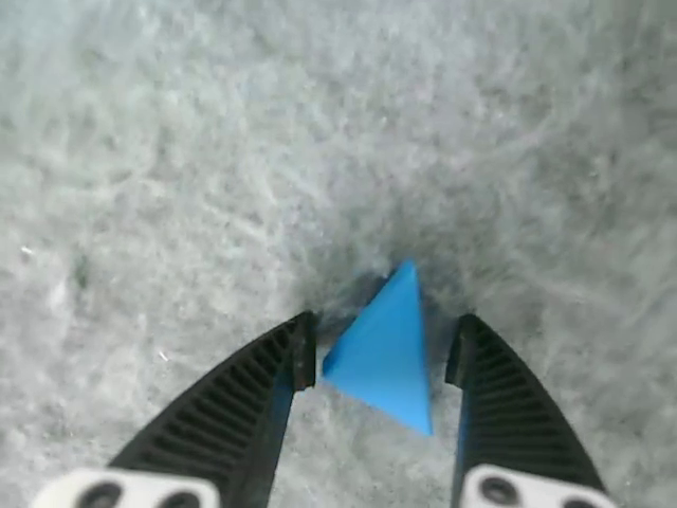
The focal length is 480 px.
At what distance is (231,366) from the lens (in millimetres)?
99

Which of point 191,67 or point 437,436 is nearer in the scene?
point 191,67

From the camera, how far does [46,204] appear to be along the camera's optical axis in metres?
0.107

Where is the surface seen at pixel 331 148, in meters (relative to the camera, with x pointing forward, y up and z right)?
(0.101, 0.023, -0.004)

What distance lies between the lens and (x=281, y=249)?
0.360 feet

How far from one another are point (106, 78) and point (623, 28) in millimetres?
103

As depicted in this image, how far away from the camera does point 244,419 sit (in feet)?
0.292

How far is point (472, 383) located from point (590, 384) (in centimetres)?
4.4

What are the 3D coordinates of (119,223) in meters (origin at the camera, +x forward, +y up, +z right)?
(0.108, 0.007, -0.052)

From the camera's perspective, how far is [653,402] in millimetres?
125

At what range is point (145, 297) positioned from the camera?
0.380 ft

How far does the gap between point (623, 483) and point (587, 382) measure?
0.127ft

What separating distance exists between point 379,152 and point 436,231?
0.022 m

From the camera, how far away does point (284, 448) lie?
13.3 centimetres

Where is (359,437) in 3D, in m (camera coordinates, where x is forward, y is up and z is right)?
(0.131, -0.050, 0.003)

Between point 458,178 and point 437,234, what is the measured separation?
0.044ft

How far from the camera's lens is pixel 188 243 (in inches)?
4.33

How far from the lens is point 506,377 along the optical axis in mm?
100

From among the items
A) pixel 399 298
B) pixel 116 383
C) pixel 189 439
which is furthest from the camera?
pixel 116 383

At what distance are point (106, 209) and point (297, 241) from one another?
0.043 meters

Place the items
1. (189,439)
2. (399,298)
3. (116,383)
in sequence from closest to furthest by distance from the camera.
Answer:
1. (189,439)
2. (399,298)
3. (116,383)

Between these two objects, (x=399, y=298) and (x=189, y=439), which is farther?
(x=399, y=298)
